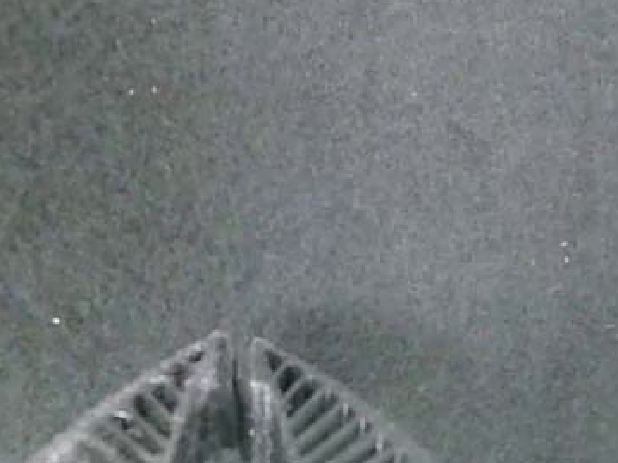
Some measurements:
sensor-to-pixel (190, 140) distance = 14.1 cm
pixel (434, 102) depth (from camera) = 14.9 cm
Euclidean distance pixel (224, 145) to pixel (190, 140) = 0.6 cm
depth to pixel (224, 145) = 14.2 cm
range to pixel (395, 92) = 14.8 cm
